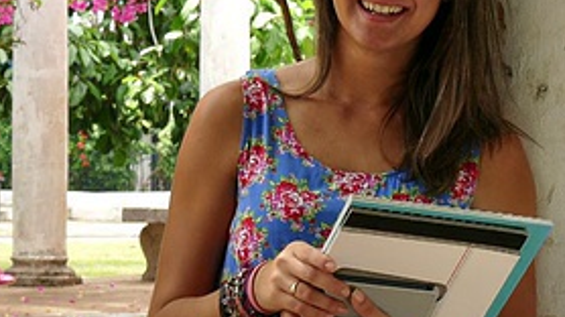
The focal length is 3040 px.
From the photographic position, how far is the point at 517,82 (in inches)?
152

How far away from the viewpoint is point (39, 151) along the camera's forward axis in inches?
926

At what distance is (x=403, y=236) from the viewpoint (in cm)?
341

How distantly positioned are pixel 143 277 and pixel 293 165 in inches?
845

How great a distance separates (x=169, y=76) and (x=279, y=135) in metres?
28.6

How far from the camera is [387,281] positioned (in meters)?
3.53

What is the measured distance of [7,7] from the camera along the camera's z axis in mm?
20466

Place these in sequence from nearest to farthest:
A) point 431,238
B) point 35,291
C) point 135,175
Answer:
point 431,238 → point 35,291 → point 135,175

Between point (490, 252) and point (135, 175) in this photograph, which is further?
point (135, 175)

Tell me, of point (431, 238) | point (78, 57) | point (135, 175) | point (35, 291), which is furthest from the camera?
point (135, 175)

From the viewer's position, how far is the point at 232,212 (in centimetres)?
391

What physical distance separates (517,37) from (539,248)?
33 centimetres

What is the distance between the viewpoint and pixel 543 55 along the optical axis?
12.6ft

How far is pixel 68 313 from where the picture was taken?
1998cm

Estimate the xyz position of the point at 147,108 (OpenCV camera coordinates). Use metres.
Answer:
(-1.44, -0.53, 32.28)

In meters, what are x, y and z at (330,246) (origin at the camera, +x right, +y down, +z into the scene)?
(0.05, 0.10, 3.44)

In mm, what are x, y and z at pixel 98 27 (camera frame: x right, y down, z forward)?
(-2041, -1455, 33679)

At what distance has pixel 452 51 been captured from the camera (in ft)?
12.5

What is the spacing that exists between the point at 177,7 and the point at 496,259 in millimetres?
29764

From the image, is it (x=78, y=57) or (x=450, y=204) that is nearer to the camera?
(x=450, y=204)

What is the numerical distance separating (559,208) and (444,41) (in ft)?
0.85

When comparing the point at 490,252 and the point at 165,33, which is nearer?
the point at 490,252

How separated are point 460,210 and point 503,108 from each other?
0.51 m
